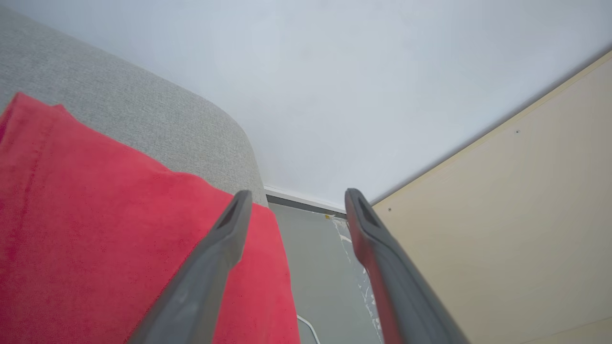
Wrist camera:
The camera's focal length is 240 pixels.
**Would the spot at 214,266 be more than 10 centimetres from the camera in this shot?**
Nope.

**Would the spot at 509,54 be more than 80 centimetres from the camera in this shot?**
Nope.

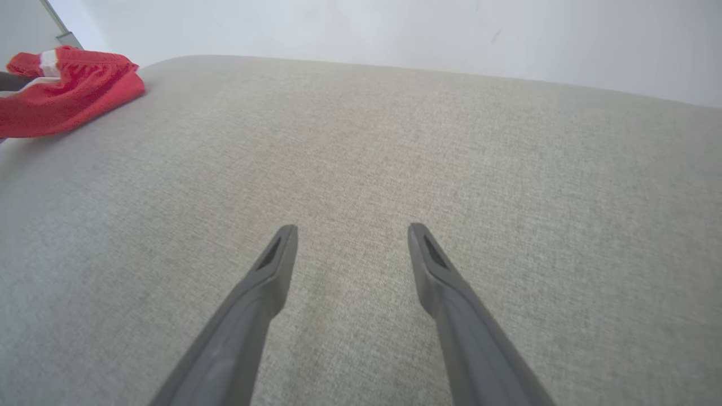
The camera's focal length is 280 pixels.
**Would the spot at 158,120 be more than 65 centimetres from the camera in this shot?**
Nope.

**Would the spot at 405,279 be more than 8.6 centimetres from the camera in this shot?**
Yep.

